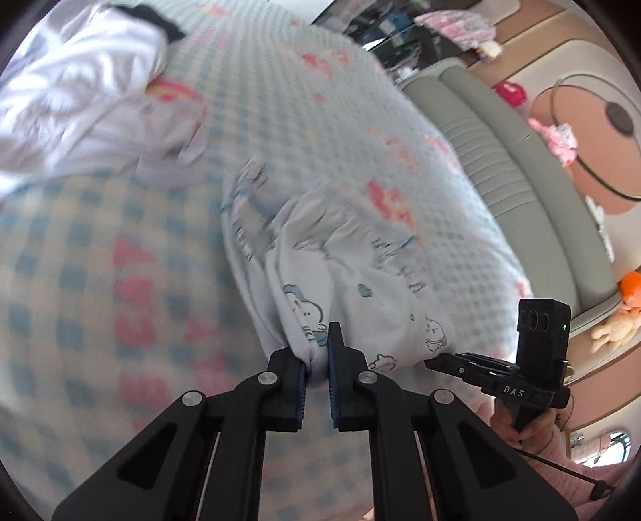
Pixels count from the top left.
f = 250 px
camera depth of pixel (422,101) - 104.2cm.
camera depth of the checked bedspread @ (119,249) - 10.9cm.
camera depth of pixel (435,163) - 63.8cm.
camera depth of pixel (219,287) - 14.7cm.
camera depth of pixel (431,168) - 61.2cm.
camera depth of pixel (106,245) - 10.3cm.
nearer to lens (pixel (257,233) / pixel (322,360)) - Pixel (322,360).
